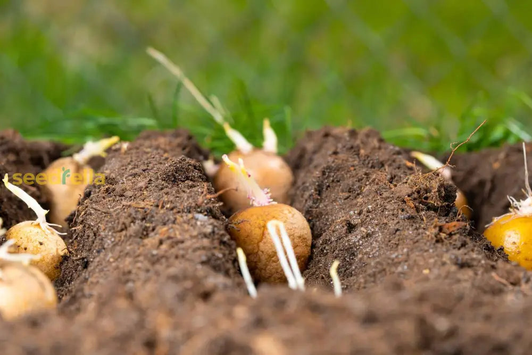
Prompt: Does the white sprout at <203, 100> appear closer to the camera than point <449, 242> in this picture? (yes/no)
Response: No

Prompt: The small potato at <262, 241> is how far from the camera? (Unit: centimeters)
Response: Approximately 46.3cm

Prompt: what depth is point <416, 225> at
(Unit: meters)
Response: Approximately 0.449m

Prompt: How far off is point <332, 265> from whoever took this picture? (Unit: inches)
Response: Approximately 18.0in

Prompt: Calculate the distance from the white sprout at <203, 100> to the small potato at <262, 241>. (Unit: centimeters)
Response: Approximately 20.9cm

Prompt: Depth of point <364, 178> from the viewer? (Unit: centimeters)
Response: Approximately 50.4cm

